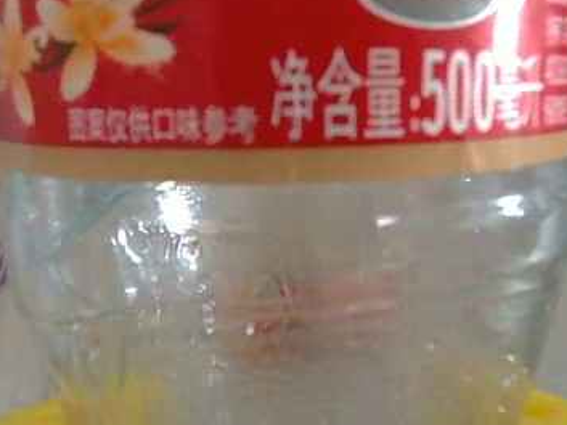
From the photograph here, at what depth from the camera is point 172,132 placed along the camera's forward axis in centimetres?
5.4

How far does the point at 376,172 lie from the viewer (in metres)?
0.055

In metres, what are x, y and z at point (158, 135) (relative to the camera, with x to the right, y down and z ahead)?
(-0.011, -0.007, 0.054)

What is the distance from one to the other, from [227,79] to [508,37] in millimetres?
27

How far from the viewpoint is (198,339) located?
0.058m

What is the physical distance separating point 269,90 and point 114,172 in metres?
0.016

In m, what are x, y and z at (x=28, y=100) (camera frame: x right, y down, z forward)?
(-0.024, -0.011, 0.060)

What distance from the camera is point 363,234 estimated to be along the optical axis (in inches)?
2.19

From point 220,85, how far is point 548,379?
1.812 ft

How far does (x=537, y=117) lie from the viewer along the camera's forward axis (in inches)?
2.43

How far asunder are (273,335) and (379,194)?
0.61 inches

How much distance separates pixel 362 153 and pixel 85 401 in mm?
38

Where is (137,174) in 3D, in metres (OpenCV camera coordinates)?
(-0.013, -0.003, 0.056)

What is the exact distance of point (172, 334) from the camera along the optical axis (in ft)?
0.192

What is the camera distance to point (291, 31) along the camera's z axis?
51 mm

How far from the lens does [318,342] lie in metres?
0.056

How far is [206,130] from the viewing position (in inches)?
2.10

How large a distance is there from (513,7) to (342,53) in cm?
1.8
